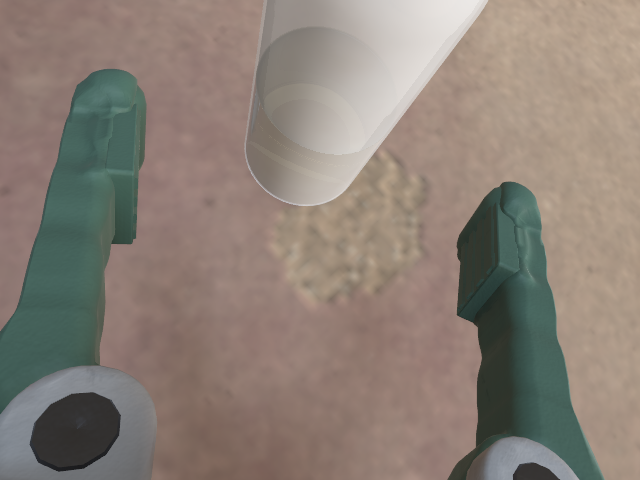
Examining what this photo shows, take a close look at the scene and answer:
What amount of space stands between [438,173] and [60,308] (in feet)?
0.88

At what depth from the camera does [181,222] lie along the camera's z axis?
250mm

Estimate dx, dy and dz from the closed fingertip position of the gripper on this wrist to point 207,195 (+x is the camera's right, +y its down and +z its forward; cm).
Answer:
(-6.6, -0.5, 12.3)

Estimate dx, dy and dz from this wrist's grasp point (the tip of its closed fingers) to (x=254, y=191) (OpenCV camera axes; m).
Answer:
(-0.039, -0.008, 0.131)

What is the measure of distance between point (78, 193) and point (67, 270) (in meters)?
0.02

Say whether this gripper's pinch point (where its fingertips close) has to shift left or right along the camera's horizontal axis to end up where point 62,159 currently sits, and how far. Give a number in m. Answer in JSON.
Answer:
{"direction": "left", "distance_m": 0.053}

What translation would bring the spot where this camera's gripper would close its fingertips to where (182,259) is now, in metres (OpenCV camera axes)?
(-0.077, 0.032, 0.110)

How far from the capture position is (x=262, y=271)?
0.25 m

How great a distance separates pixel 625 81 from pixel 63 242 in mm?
435

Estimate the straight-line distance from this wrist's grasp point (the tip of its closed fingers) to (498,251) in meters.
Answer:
0.06

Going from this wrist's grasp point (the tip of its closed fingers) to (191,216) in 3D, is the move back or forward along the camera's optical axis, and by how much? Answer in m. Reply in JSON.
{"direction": "forward", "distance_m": 0.118}

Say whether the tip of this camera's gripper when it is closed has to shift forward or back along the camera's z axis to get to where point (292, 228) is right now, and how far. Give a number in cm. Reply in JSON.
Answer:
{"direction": "forward", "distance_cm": 13.0}

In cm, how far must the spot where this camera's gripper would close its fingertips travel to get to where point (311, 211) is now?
13.6

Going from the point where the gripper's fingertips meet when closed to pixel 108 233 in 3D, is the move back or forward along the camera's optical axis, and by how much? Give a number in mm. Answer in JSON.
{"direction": "back", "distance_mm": 44}

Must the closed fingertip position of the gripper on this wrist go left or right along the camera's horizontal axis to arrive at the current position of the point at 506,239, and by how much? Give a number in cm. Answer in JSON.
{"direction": "right", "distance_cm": 4.9}

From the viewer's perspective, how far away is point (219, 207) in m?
0.26

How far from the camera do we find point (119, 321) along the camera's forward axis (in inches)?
9.01

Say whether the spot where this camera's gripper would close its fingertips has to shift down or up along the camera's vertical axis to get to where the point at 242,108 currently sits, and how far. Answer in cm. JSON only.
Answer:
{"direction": "up", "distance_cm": 6.2}

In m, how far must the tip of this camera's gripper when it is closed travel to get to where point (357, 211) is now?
0.14

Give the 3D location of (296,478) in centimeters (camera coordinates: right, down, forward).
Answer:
(-1.2, 12.4, 22.8)
